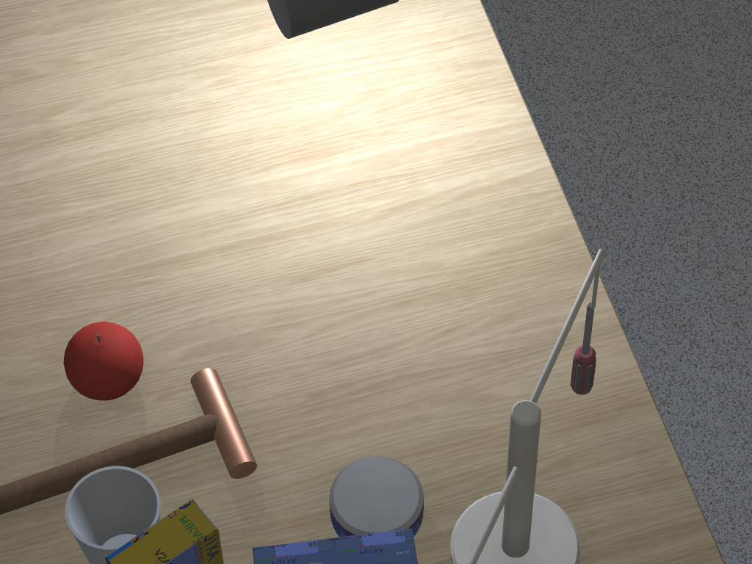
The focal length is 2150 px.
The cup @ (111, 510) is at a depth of 1.91 m.
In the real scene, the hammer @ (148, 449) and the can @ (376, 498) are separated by 0.22 m, point to point.
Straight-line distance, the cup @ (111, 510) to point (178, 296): 0.27 m.
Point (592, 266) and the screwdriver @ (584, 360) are 0.15 m apart.
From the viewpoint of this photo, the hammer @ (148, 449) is 1.97 m away.
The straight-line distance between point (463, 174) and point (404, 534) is 0.47 m.
